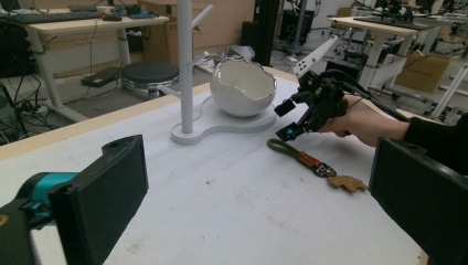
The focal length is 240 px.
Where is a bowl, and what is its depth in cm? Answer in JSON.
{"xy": [246, 75], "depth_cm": 53.3}
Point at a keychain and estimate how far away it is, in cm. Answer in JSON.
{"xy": [351, 184], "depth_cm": 36.2}
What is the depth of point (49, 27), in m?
1.179
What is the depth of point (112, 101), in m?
1.883
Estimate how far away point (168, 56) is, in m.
2.252
